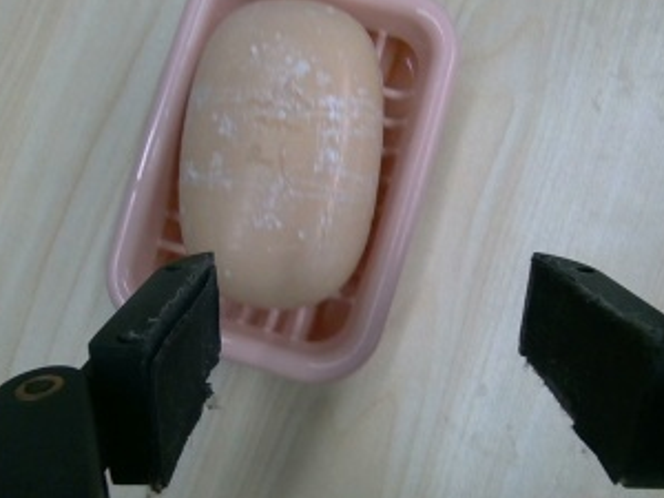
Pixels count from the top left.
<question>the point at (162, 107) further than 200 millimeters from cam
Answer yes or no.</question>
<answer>No</answer>
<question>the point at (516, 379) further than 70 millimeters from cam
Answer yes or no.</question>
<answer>Yes</answer>
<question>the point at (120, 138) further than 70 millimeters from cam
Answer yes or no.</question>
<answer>Yes</answer>
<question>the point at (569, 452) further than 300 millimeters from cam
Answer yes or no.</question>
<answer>No</answer>
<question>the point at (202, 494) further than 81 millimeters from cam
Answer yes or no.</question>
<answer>Yes</answer>
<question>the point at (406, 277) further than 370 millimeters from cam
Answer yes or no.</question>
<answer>No</answer>
